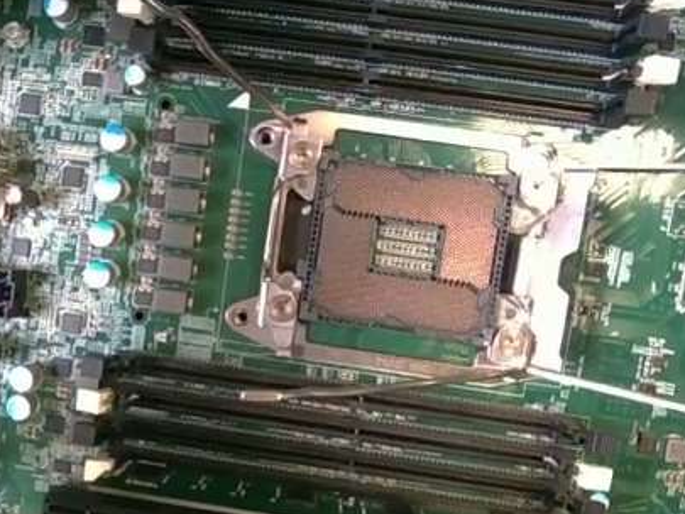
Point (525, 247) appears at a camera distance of 20.4 cm.
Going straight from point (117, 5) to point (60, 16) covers 1.8 cm.
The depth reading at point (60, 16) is 20.1 cm.
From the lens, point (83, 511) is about 19.6 cm away.
